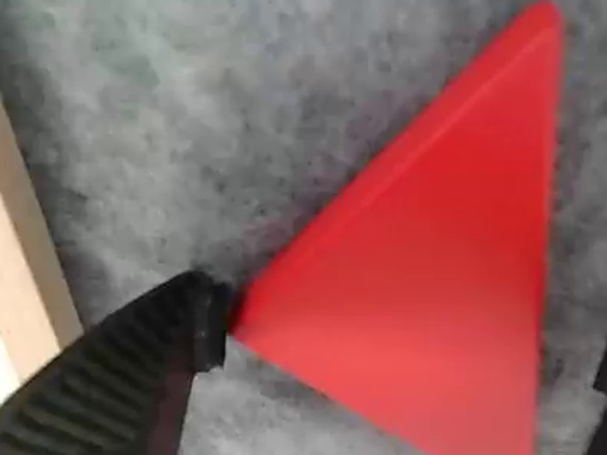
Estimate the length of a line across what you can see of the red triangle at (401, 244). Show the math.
True size: about 3.6 cm
Edge pixels: (297, 237), (545, 255)
Size in the image = sqrt((545 - 297)^2 + (255 - 237)^2) = 249 px
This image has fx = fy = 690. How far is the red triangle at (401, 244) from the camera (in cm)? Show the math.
Distance from the camera = focal length * true size / size in the image = 690 * 3.6 / 249 = 10.0 cm
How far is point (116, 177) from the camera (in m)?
0.106
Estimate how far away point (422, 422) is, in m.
0.121
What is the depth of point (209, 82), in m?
0.097
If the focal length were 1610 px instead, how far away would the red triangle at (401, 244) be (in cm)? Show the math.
Distance from the camera = focal length * true size / size in the image = 1610 * 3.6 / 249 = 23.3 cm
